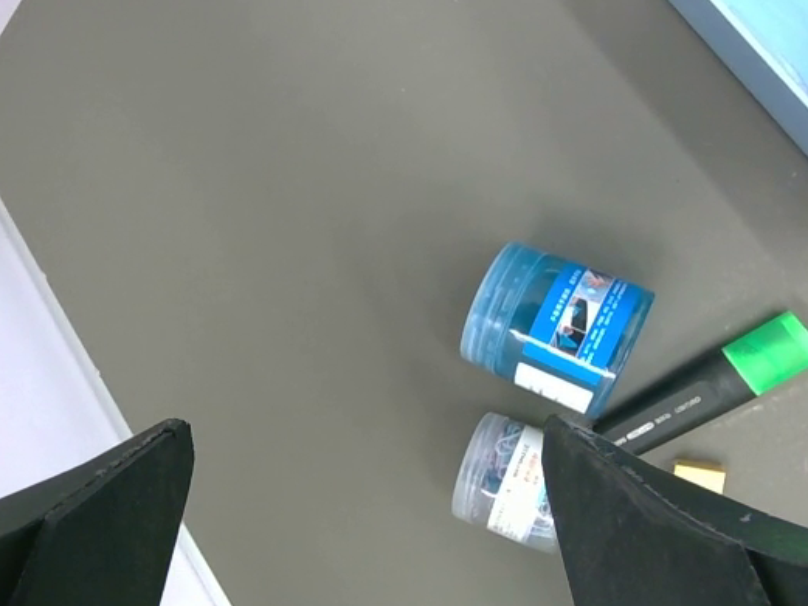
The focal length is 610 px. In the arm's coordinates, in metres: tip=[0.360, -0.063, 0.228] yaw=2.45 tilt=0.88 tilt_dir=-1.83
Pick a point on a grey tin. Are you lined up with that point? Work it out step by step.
Grey tin: pixel (515, 481)
Going straight down, the gripper lands at: (512, 366)
Gap right in the picture ~ 0.000 m
Gap up in the picture ~ -0.057 m
Picture right, in the arm's axes = (cos(yaw), sin(yaw)) = (cos(2.45), sin(2.45)) = (-0.770, 0.638)
Picture up, in the arm's axes = (-sin(yaw), cos(yaw)) = (-0.638, -0.770)
Move = gap right * picture right + gap up * picture up = 0.000 * (-0.770, 0.638) + (-0.057) * (-0.638, -0.770) = (0.036, 0.044) m
New position = tip + move = (0.360, -0.063) + (0.036, 0.044) = (0.396, -0.019) m
Length of the move = sqrt(0.036**2 + 0.044**2) = 0.057 m
Lined up (within 0.02 m)? 0.057 >= 0.02, so no
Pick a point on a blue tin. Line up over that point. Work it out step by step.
Blue tin: pixel (559, 326)
Going straight down, the gripper lands at: (512, 366)
Gap right in the picture ~ 0.021 m
Gap up in the picture ~ 0.020 m
Picture right, in the arm's axes = (cos(yaw), sin(yaw)) = (cos(2.45), sin(2.45)) = (-0.770, 0.638)
Picture up, in the arm's axes = (-sin(yaw), cos(yaw)) = (-0.638, -0.770)
Move = gap right * picture right + gap up * picture up = 0.021 * (-0.770, 0.638) + 0.020 * (-0.638, -0.770) = (-0.029, -0.002) m
New position = tip + move = (0.360, -0.063) + (-0.029, -0.002) = (0.331, -0.065) m
Length of the move = sqrt((-0.029)**2 + (-0.002)**2) = 0.029 m
Lined up already (within 0.02 m)? 0.029 >= 0.02, so no
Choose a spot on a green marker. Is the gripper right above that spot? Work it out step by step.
Green marker: pixel (725, 380)
Going straight down, the gripper lands at: (512, 366)
Gap right in the picture ~ 0.089 m
Gap up in the picture ~ -0.007 m
Picture right, in the arm's axes = (cos(yaw), sin(yaw)) = (cos(2.45), sin(2.45)) = (-0.770, 0.638)
Picture up, in the arm's axes = (-sin(yaw), cos(yaw)) = (-0.638, -0.770)
Move = gap right * picture right + gap up * picture up = 0.089 * (-0.770, 0.638) + (-0.007) * (-0.638, -0.770) = (-0.064, 0.062) m
New position = tip + move = (0.360, -0.063) + (-0.064, 0.062) = (0.296, -0.001) m
Length of the move = sqrt((-0.064)**2 + 0.062**2) = 0.089 m
Lined up (within 0.02 m)? 0.089 >= 0.02, so no
